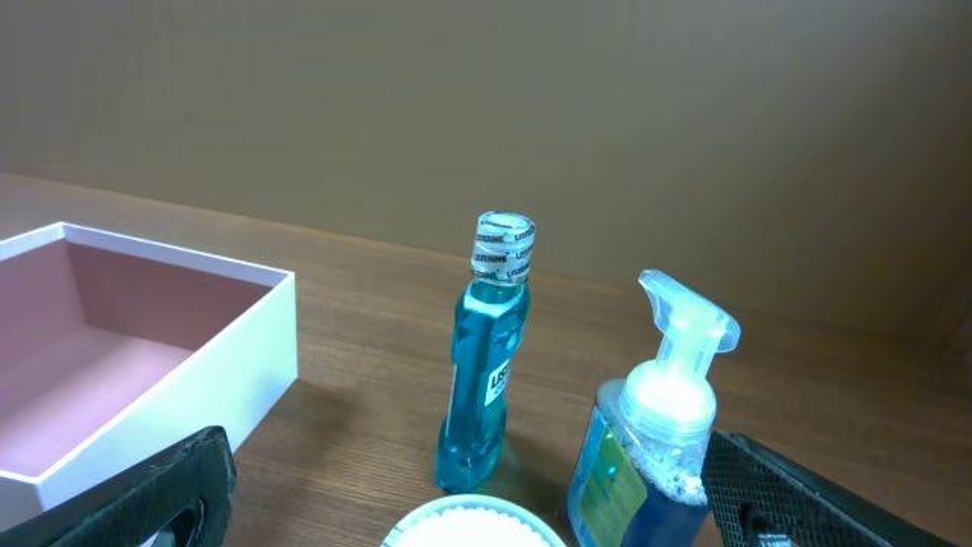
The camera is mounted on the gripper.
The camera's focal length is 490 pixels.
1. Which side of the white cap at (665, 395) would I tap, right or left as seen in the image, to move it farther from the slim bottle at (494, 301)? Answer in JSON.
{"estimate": "left"}
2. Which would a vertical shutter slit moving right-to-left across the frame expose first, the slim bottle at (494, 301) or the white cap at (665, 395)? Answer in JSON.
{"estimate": "the white cap"}
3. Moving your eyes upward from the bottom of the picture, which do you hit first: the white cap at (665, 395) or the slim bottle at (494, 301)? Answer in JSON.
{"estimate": "the white cap"}
